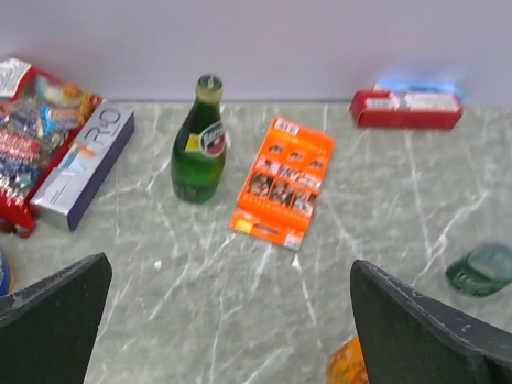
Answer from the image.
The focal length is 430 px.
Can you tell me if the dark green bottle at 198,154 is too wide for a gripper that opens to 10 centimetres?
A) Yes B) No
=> B
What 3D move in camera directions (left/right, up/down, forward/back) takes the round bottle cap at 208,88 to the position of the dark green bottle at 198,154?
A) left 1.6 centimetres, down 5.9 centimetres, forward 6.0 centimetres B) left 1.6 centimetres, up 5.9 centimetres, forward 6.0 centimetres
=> A
